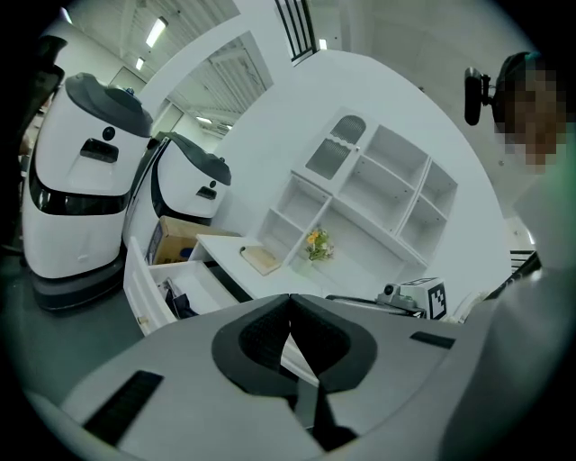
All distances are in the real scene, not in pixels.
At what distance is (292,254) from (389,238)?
1.921 ft

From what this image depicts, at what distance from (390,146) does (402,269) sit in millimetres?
943

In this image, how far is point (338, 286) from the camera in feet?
3.02

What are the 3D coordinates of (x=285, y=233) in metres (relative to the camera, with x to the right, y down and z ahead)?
(-0.023, 0.032, 1.052)

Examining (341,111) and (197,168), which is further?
(341,111)

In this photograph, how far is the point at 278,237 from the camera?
1063 millimetres

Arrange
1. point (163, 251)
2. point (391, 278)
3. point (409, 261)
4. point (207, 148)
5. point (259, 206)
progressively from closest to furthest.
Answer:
point (163, 251)
point (409, 261)
point (391, 278)
point (259, 206)
point (207, 148)

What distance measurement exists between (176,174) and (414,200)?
1.40 metres

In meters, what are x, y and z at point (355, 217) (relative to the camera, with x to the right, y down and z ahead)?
(0.425, -0.077, 0.817)

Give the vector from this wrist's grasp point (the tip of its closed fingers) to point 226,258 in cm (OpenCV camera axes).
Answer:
(-25.2, 6.2, 38.9)

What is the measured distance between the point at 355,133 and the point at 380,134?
0.26 metres

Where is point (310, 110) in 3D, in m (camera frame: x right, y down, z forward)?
(0.217, -1.212, 1.109)

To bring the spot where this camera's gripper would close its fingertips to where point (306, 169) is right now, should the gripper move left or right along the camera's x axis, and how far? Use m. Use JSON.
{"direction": "right", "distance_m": 0.101}

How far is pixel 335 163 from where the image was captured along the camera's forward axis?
0.75 m

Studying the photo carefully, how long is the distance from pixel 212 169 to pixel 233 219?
51.9cm

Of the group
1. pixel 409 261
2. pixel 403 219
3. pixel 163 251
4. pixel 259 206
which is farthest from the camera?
pixel 259 206

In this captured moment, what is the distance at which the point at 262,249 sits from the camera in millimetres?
733

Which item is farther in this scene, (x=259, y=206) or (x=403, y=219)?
(x=259, y=206)

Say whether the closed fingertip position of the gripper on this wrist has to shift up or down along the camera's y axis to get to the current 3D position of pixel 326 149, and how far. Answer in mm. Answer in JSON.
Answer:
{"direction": "up", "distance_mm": 565}

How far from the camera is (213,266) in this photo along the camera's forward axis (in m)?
0.70

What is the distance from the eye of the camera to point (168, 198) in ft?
2.10

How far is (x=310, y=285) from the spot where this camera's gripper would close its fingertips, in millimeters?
787

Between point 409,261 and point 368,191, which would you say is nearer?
point 409,261

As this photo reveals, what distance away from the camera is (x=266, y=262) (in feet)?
2.02

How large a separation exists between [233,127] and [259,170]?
0.82 metres

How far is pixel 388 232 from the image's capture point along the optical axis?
66.2cm

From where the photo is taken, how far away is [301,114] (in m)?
1.13
